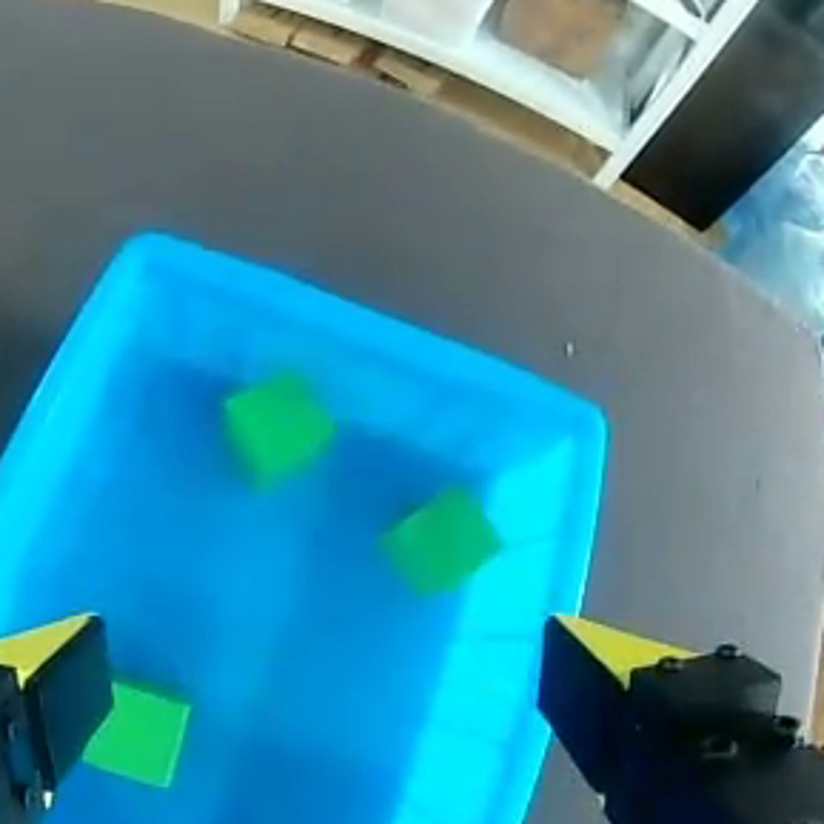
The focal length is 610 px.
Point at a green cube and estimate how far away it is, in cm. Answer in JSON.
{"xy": [446, 540], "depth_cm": 20.1}
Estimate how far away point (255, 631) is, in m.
0.207
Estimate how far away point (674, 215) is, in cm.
143.6
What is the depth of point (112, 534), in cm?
20.8
